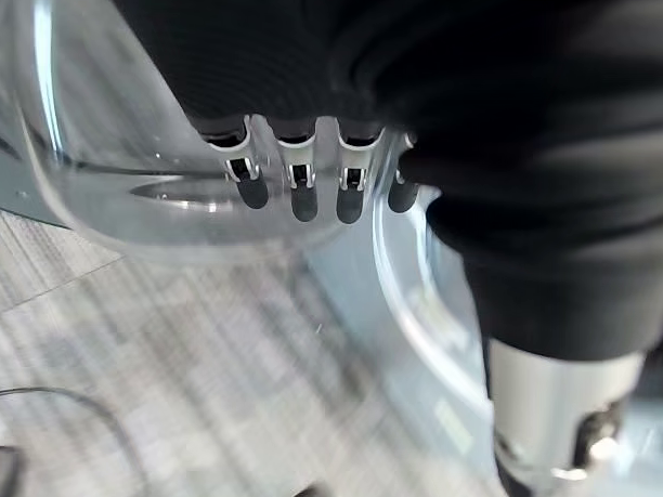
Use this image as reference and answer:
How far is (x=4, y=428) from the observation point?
437 mm

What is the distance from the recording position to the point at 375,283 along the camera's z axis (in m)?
0.563

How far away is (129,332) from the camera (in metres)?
0.530

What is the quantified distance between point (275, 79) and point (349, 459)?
25.67 inches

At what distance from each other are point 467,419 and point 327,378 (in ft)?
0.813

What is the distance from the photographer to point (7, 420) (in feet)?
1.446

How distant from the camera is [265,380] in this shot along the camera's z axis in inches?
22.83

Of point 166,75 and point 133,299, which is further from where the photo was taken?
point 133,299

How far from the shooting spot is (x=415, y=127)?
2.72 inches

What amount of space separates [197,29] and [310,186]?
0.318 ft

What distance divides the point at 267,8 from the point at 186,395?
58.2cm

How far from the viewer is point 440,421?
62.0 centimetres

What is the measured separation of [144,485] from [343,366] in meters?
0.355

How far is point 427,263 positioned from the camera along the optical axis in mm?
470

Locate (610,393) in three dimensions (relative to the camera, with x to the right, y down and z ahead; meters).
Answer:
(0.057, 0.030, 0.067)

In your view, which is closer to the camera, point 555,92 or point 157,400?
point 555,92

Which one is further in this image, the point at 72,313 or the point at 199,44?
the point at 72,313

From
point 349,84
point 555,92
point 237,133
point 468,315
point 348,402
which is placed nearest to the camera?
point 555,92

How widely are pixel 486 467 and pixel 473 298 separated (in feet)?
2.616

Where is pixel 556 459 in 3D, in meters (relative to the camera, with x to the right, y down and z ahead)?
(0.050, 0.047, 0.073)

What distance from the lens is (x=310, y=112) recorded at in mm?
89

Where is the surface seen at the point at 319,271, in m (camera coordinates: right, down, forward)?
(-0.025, 0.047, 0.682)

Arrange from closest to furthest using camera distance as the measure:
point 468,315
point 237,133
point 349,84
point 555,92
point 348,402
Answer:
point 555,92 → point 349,84 → point 237,133 → point 468,315 → point 348,402
